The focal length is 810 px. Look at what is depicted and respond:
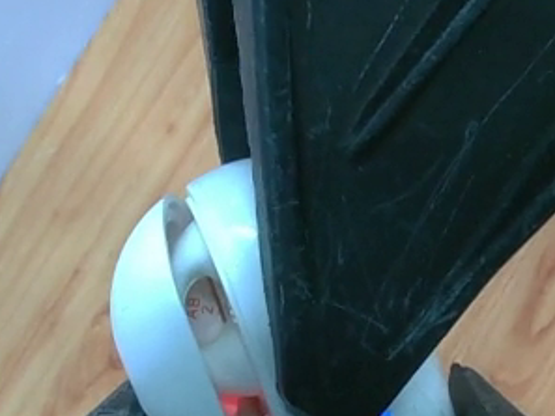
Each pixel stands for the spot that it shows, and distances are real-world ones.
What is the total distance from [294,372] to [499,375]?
0.297 m

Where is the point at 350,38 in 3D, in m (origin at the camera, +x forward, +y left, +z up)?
(0.089, -0.008, 0.018)

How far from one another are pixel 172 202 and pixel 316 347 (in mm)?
28

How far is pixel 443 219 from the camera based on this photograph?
95 mm

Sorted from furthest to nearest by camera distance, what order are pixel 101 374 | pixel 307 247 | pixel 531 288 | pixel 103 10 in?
1. pixel 103 10
2. pixel 101 374
3. pixel 531 288
4. pixel 307 247

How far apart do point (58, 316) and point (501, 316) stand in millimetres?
261

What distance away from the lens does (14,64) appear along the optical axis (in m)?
0.516

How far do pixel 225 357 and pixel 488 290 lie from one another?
0.302 meters

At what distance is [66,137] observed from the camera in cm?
53.1

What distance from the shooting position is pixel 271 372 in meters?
0.102

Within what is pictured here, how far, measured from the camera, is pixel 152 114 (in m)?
0.508

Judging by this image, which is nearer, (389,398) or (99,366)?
(389,398)

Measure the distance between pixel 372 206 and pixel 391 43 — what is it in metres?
0.018

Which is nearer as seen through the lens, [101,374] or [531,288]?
[531,288]

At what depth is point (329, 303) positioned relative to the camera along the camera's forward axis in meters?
0.095

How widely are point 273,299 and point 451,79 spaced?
1.27 inches

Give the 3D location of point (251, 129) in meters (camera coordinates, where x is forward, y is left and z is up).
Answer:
(0.095, 0.003, 0.009)

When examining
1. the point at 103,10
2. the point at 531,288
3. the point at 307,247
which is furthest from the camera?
the point at 103,10

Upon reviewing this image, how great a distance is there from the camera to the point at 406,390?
111mm

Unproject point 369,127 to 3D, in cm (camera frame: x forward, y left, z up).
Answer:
(9.1, -1.0, 0.9)

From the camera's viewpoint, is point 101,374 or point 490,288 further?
point 101,374

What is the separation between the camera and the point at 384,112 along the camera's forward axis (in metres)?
0.091

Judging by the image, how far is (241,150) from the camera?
123 millimetres
